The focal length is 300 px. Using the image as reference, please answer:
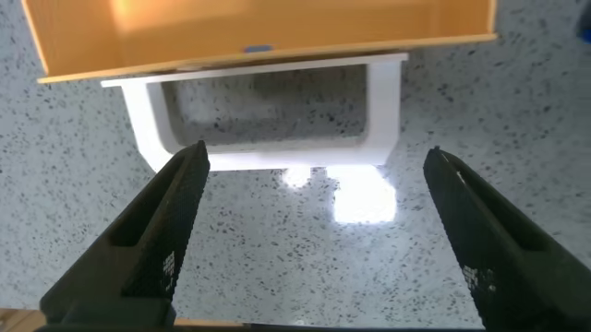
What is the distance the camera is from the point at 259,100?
19.2 cm

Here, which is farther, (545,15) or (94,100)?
(94,100)

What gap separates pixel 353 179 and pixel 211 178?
9.9cm

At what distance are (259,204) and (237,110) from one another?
2.66 inches

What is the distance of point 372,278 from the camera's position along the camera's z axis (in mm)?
222

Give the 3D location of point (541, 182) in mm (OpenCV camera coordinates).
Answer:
(154, 8, 184)

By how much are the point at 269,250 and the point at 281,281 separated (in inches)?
1.14

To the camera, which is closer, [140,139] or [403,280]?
[140,139]

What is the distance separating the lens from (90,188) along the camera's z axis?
23.1 centimetres

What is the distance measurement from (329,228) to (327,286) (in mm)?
50

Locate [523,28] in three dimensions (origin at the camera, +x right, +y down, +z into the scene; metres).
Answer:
(0.124, -0.076, 0.160)

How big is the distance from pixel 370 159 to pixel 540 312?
0.101m

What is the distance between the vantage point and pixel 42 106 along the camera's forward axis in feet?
0.701

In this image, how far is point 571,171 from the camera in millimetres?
180

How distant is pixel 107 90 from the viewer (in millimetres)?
203

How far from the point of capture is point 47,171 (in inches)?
9.09

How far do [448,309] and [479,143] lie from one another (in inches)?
4.98

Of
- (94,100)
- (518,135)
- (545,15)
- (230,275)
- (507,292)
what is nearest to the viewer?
(507,292)

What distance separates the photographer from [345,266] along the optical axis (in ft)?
0.728

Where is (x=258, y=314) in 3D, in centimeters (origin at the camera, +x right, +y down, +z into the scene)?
(-2.9, 12.1, 24.8)

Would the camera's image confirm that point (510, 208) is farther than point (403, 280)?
No

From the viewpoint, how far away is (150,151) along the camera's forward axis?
0.173 metres

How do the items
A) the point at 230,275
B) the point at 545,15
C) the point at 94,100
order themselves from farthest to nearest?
the point at 230,275
the point at 94,100
the point at 545,15
